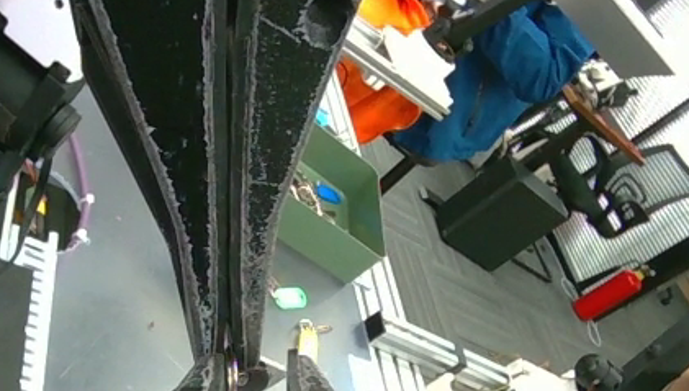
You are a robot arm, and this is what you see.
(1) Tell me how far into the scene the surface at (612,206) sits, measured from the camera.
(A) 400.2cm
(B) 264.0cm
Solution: A
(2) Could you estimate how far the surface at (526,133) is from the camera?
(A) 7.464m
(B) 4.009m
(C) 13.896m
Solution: B
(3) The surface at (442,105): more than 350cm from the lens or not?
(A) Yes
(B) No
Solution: B
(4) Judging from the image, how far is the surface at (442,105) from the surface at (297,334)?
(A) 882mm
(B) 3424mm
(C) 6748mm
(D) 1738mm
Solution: A
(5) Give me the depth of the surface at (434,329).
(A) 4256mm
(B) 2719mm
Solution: B
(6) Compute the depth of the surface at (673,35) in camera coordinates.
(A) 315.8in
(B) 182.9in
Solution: B
